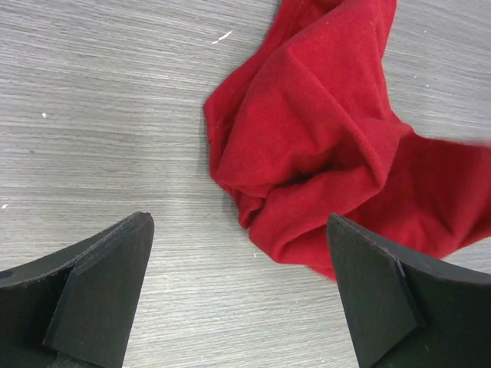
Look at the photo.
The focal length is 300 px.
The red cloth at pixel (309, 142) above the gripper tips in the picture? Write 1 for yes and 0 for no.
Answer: 1.
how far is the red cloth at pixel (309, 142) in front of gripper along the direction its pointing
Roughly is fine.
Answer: 9 cm.
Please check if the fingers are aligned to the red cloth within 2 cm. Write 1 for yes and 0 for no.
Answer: 0
